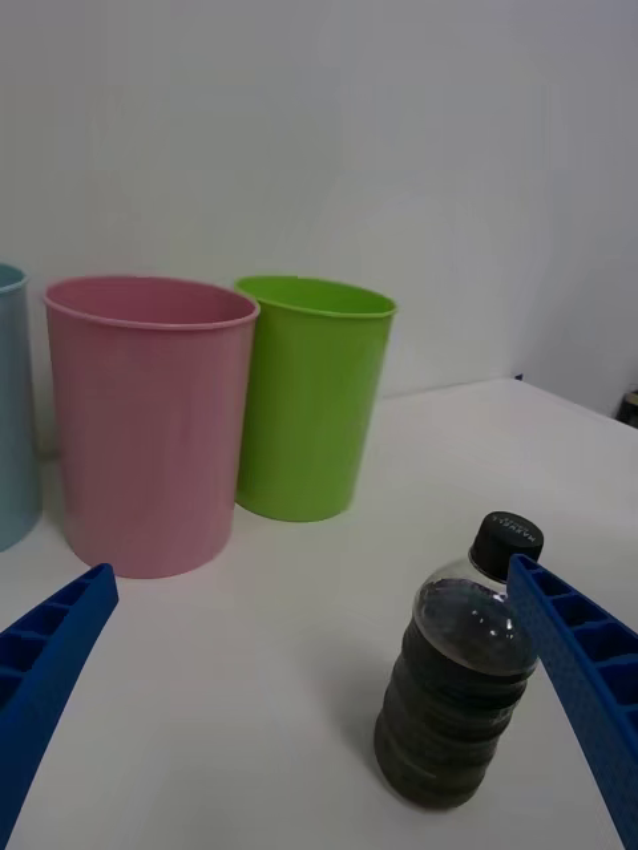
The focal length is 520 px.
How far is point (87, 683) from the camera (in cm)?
34.4
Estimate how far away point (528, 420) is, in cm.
89.2
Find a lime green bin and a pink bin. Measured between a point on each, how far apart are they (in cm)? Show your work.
Lime green bin: pixel (313, 396), depth ≈ 47.8 cm
Pink bin: pixel (149, 423), depth ≈ 37.3 cm
Difference in the image plane ≈ 11.9 cm
Depth difference = 47.8 − 37.3 = 10.5 cm
Total distance = √(difference in the image plane² + depth difference²) = √(11.9² + 10.5²) = 15.9 cm
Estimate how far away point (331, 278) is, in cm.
71.7
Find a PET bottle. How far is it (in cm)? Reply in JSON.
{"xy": [459, 664], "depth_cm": 25.5}
